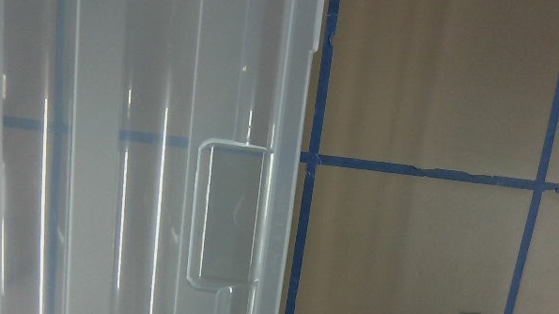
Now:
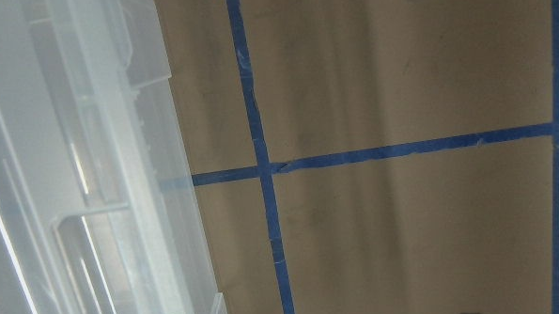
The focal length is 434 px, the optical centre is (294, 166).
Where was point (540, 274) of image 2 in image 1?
[280, 277]
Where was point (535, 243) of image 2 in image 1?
[280, 249]
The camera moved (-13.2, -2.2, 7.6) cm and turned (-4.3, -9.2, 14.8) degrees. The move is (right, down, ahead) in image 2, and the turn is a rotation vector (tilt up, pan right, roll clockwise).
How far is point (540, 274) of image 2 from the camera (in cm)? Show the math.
Match in image 1: (280, 277)
Lens distortion: small
Without the rotation = (280, 277) rotated by (4.3, 9.2, -14.8) degrees = (374, 235)
Parallax in x = 374 - 540 = -166 px
Pixels from centre = 374 - 294 = 80 px
Depth = (focal length * move right - pixels from centre * move ahead) / parallax = (434 * (-13.2) - 80 * 7.6) / (-166) = (-5728.8 - 608) / (-166) = -6336.8 / (-166) = 38.2 cm
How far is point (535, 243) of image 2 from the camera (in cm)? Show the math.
Match in image 1: (280, 249)
Lens distortion: small
Without the rotation = (280, 249) rotated by (4.3, 9.2, -14.8) degrees = (367, 209)
Parallax in x = 367 - 535 = -168 px
Pixels from centre = 367 - 294 = 73 px
Depth = (focal length * move right - pixels from centre * move ahead) / parallax = (434 * (-13.2) - 73 * 7.6) / (-168) = (-5728.8 - 554.8) / (-168) = -6283.6 / (-168) = 37.4 cm
